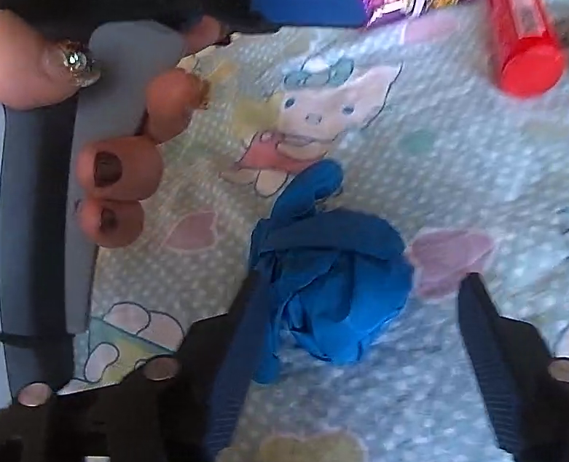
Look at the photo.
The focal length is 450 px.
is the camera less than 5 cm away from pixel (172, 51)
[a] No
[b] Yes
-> [a]
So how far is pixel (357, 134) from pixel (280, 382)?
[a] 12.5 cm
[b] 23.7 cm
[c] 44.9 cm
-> [a]
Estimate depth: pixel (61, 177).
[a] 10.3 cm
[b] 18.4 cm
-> [a]
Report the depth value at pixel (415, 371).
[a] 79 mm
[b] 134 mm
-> [b]
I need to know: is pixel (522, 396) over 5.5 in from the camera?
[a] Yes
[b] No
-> [b]
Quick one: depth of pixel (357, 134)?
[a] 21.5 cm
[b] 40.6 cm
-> [a]
